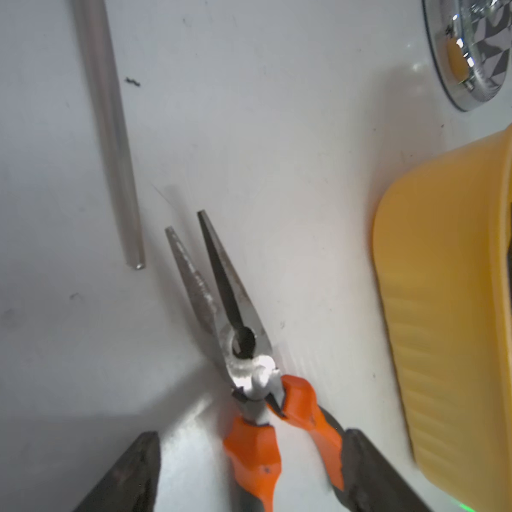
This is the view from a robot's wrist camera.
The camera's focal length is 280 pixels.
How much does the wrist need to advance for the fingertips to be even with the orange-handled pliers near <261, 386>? 2.2 cm along the approach axis.
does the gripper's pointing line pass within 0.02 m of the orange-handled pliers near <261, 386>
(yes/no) yes
